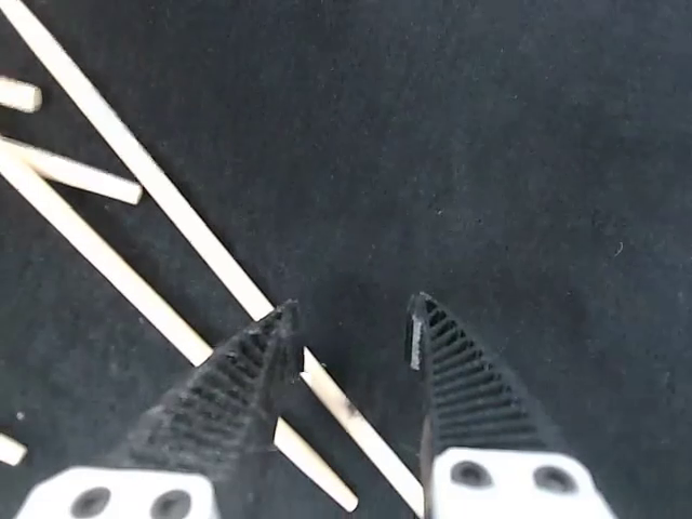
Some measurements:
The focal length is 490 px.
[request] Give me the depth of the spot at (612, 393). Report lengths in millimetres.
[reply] 148
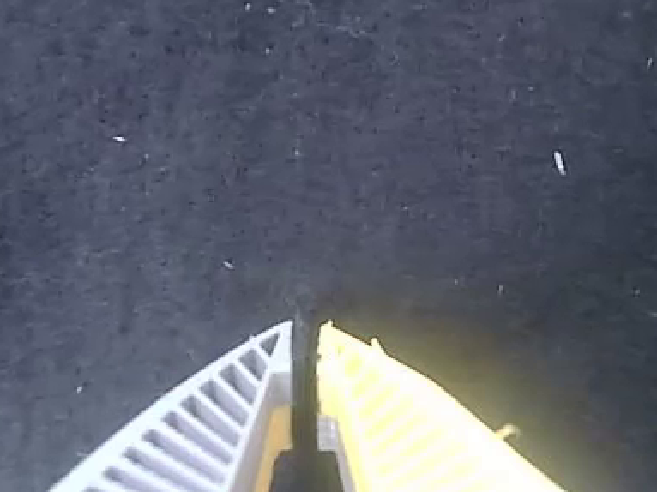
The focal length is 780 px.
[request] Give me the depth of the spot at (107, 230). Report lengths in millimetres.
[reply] 137
